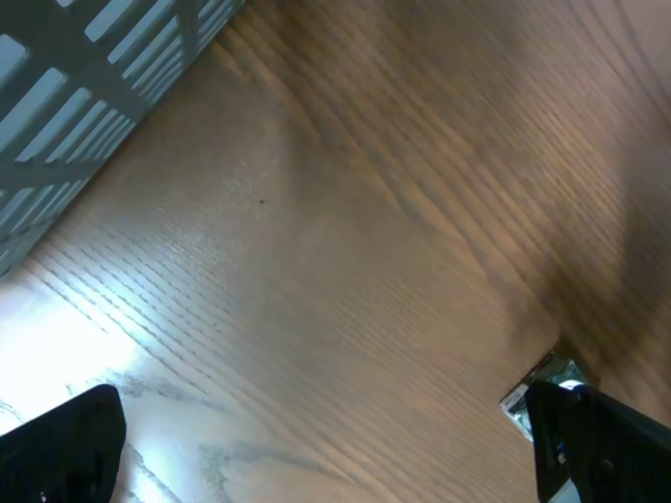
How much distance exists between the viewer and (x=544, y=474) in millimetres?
233

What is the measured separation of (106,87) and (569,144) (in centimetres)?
32.0

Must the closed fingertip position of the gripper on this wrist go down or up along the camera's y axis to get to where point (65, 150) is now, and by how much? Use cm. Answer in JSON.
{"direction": "up", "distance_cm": 7.4}

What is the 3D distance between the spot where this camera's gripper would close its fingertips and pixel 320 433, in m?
0.254

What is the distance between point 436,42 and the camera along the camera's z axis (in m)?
0.311

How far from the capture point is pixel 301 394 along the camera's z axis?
0.322 meters

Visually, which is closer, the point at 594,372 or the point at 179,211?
the point at 179,211

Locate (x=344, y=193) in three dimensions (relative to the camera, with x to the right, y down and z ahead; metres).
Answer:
(0.006, -0.039, 0.310)

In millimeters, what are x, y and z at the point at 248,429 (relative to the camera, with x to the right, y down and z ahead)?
(-61, 124, 316)

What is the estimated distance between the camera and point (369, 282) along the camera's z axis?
323 millimetres

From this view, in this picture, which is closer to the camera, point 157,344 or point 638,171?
point 157,344

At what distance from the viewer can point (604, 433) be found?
0.249 feet

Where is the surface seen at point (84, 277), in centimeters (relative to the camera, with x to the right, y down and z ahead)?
(-15.5, 1.6, 28.0)

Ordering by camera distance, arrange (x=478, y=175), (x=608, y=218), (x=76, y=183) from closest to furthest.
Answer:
(x=76, y=183)
(x=478, y=175)
(x=608, y=218)

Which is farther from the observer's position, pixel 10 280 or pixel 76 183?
pixel 10 280

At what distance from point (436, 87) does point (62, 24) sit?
25.7 centimetres

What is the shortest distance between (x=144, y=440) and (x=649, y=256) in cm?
41.6

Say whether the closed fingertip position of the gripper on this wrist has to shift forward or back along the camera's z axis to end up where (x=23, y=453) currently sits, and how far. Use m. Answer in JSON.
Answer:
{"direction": "back", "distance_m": 0.025}

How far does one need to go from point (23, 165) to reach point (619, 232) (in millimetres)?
400

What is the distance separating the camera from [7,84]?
0.104m

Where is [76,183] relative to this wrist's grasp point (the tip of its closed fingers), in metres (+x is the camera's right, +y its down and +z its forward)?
(-0.135, -0.070, 0.142)

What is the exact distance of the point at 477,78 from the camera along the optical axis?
1.055ft

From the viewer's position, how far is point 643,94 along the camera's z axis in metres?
0.355

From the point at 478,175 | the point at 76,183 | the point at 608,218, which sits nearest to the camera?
the point at 76,183

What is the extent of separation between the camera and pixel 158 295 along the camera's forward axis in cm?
29.1

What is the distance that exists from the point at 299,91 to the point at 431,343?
202mm

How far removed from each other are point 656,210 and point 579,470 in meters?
0.371
